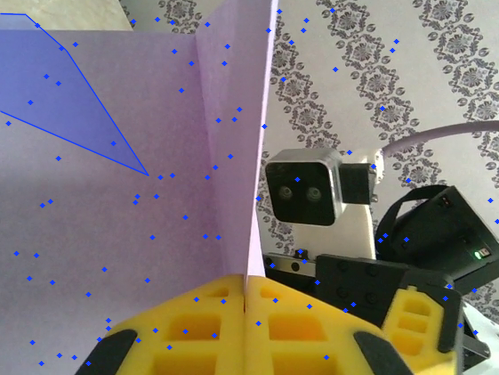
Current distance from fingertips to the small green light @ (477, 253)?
20.4 cm
